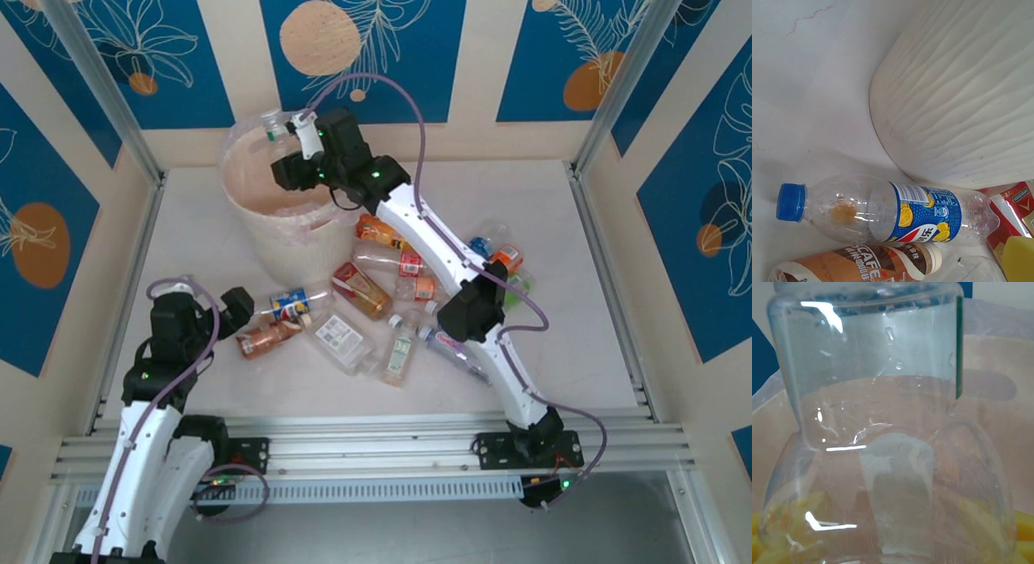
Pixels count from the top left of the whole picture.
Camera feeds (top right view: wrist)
In the gripper's frame, what is the left/right and up/down move toward the brown-labelled bottle @ 852,279? Answer in meters. Answer in JSON. Count right and down as positive. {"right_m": -0.016, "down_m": 0.090}
Along the approach direction, how far is the blue-capped bottle @ 872,214 past the fingertips? Answer in meters. Answer in JSON. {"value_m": 0.104}
What's the distance from my viewpoint to the brown-labelled bottle @ 852,279? Answer in meters. Answer in JSON. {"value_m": 0.185}
Gripper pointing at the blue-capped bottle @ 872,214 with under 0.049 m of offset from its axis? Answer in JSON. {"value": false}
